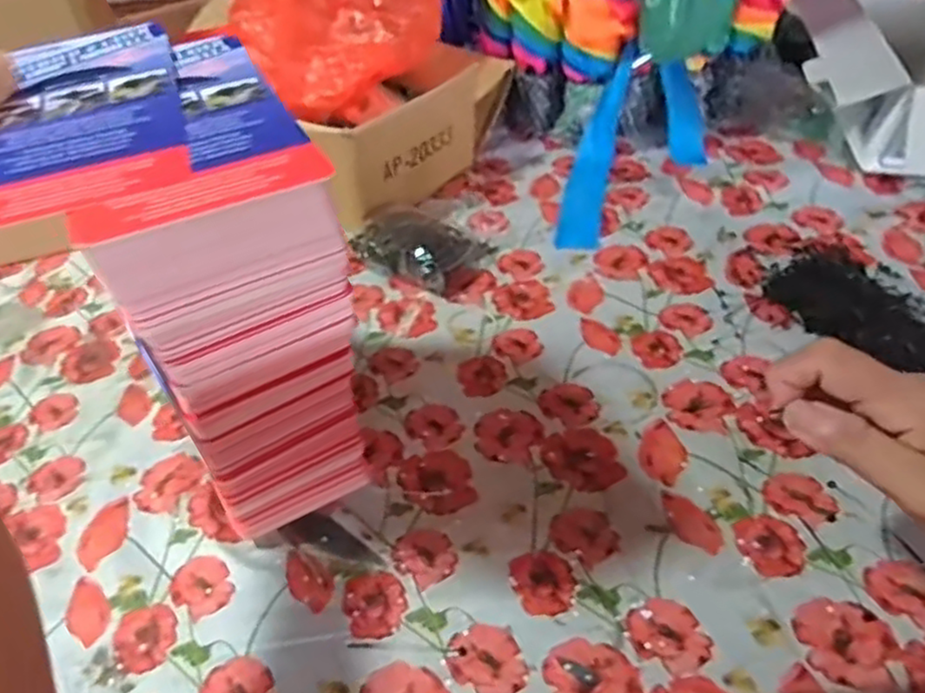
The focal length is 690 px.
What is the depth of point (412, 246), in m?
0.595
